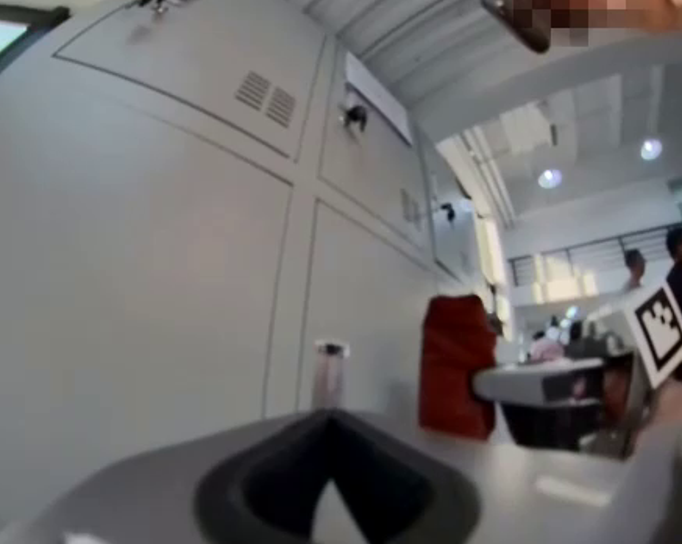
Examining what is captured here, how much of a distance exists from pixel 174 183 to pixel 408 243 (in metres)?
0.33

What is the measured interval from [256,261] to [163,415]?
0.431 feet

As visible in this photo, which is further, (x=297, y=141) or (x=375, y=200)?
(x=375, y=200)

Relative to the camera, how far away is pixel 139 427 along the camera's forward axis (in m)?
0.10

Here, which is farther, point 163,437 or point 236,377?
point 236,377

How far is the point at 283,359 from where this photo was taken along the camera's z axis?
0.592ft

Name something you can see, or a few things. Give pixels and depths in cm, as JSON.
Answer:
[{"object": "cloth", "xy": [458, 365], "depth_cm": 16.0}, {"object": "locker door", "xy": [108, 287], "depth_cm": 10.4}]

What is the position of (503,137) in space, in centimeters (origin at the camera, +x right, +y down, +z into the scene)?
(336.1, -282.9, 409.4)

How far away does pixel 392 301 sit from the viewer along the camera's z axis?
0.31 m

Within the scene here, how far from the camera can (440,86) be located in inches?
55.89

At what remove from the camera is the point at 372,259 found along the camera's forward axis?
300mm

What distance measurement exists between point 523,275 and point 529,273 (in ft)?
0.59

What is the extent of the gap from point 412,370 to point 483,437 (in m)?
0.17

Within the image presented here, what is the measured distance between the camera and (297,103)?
267 mm

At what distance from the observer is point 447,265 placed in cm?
50.0

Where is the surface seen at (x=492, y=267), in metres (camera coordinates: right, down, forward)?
(3.783, -0.170, 5.397)

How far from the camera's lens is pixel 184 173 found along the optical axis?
0.504 feet
